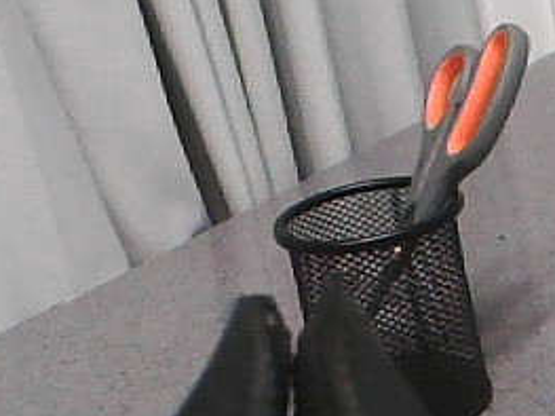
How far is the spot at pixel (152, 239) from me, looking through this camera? The estimated depth of the spot at pixel (152, 239) from the camera is 33.2 inches.
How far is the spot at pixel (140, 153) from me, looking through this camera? The estimated depth of the spot at pixel (140, 153) from the camera is 32.6 inches.
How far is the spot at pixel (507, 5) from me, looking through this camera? The estimated depth of the spot at pixel (507, 5) from the camera is 43.7 inches.
